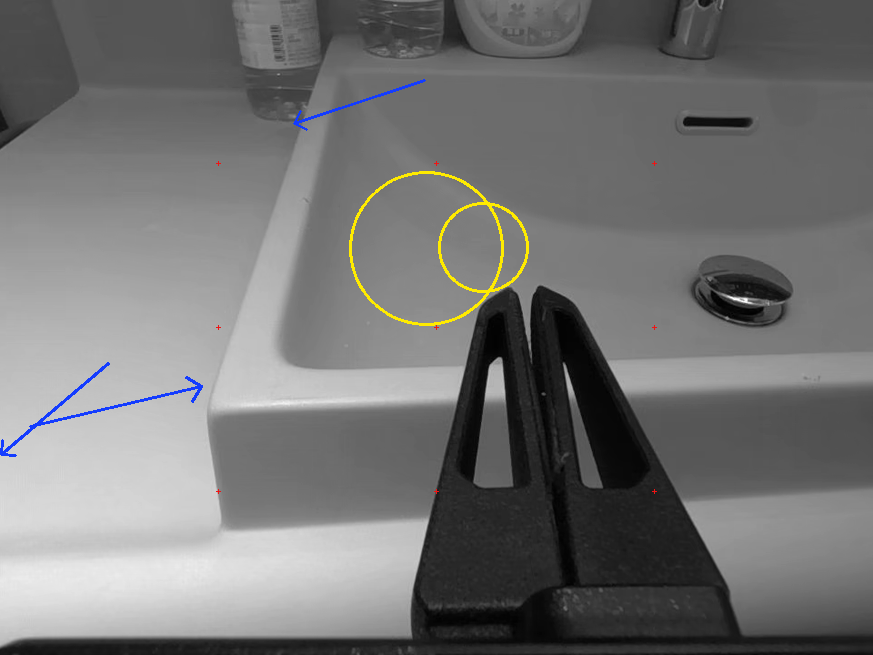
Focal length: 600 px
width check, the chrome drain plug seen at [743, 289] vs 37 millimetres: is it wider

yes

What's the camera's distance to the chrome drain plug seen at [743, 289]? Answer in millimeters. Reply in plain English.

Around 414 millimetres.

